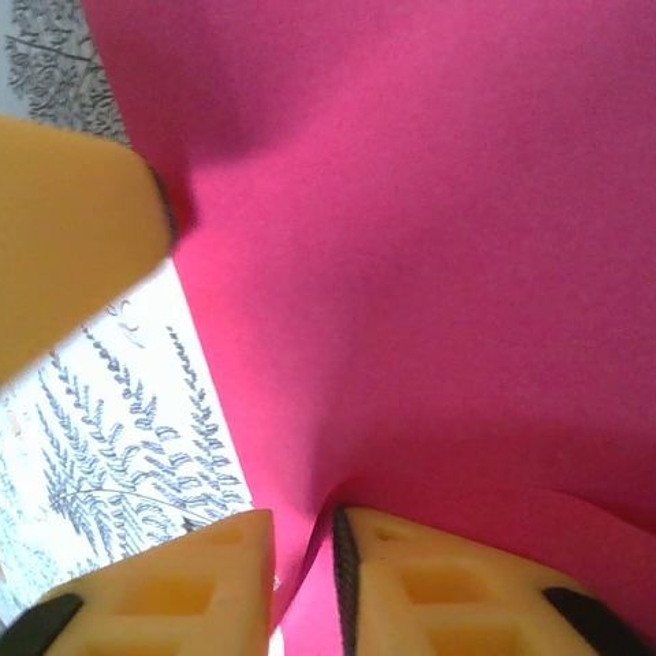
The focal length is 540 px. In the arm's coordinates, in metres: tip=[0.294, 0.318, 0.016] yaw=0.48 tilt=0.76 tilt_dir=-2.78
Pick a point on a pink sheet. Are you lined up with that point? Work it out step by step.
Pink sheet: at (459, 256)
Spot straight below the gripper: (321, 523)
Offset right in the image ≈ 0.022 m
Offset up in the image ≈ 0.051 m
Image right, in the arm's axes = (cos(yaw), sin(yaw)) = (cos(0.48), sin(0.48)) = (0.887, 0.462)
Image up, in the arm's axes = (-sin(yaw), cos(yaw)) = (-0.462, 0.887)
Move = offset right × image right + offset up × image up = 0.022 × (0.887, 0.462) + 0.051 × (-0.462, 0.887) = (-0.004, 0.055) m
Goal = tip + move = (0.294, 0.318) + (-0.004, 0.055) = (0.290, 0.373) m
Distance to move = √((-0.004)² + 0.055²) = 0.055 m
Lined up (within 0.02 m)? 0.055 ≥ 0.02, so no
